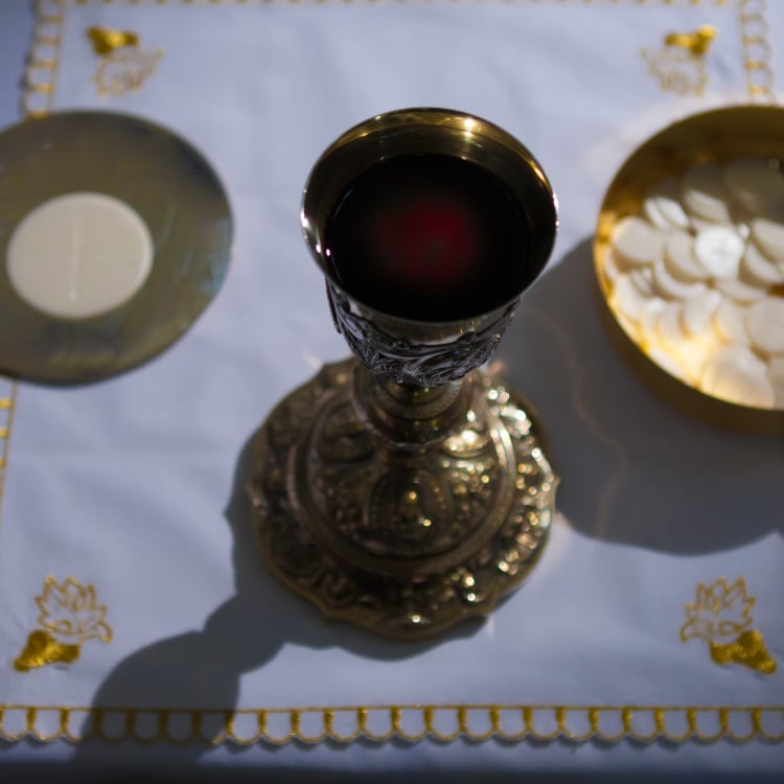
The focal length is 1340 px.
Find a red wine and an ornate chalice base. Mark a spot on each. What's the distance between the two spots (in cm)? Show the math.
Red wine: pixel (428, 239), depth ≈ 49.1 cm
Ornate chalice base: pixel (400, 498), depth ≈ 59.9 cm
Offset across the image ≈ 10.3 cm
Depth offset = 59.9 - 49.1 = 10.8 cm
Total distance = sqrt(offset across the image^2 + depth offset^2) = sqrt(10.3^2 + 10.8^2) = 14.9 cm
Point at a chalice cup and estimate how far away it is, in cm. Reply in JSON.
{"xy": [415, 389], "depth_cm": 53.8}
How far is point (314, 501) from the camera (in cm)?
60.6
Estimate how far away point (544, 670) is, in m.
0.59
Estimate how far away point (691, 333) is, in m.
0.62
